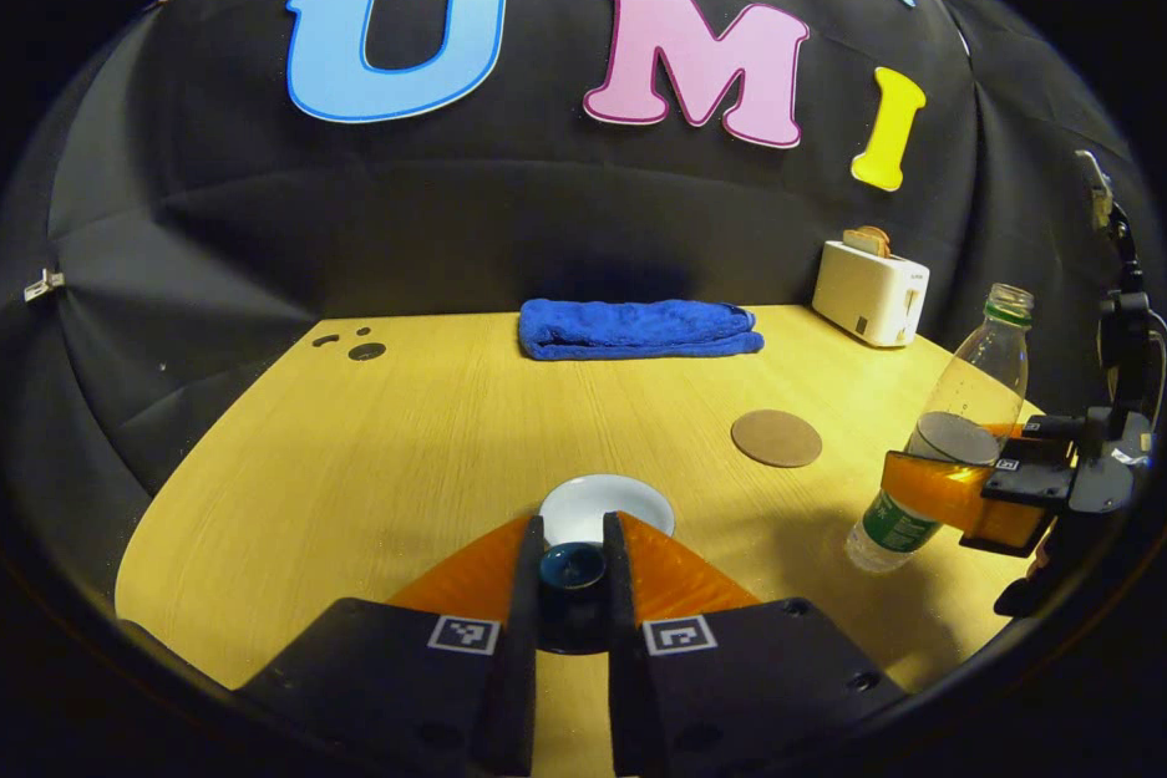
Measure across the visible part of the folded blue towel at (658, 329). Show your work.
True span ≈ 34.8 cm
Edges: (518, 329), (754, 329)
Span in pixels = 754 - 518 = 236 px
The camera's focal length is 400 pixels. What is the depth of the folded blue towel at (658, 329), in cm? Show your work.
Depth = focal length · true span / span in pixels = 400 · 34.8 / 236 = 59.0 cm
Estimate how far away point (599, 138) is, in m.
0.489
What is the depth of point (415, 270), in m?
0.584
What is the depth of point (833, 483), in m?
0.284
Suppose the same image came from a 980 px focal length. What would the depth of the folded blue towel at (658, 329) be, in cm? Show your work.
Depth = focal length · true span / span in pixels = 980 · 34.8 / 236 = 144.5 cm
